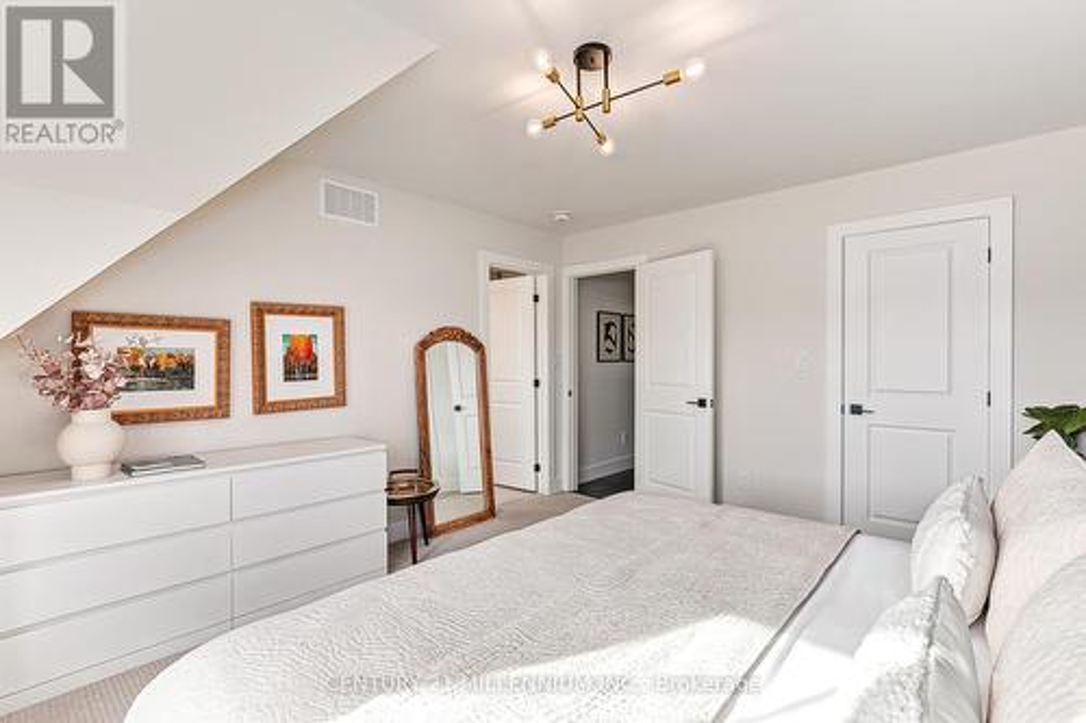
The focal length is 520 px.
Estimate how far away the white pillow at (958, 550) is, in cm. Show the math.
Edges: (973, 476), (969, 625)
Actual size ≈ 36.3 cm
Size in pixels = √((973 − 969)² + (625 − 476)²) = 149 px
Depth = focal length × actual size / size in pixels = 520 × 36.3 / 149 = 126.7 cm
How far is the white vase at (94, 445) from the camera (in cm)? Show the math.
Edges: (90, 409), (90, 482)
Actual size ≈ 29.6 cm
Size in pixels = 482 − 409 = 73 px
Depth = focal length × actual size / size in pixels = 520 × 29.6 / 73 = 210.8 cm
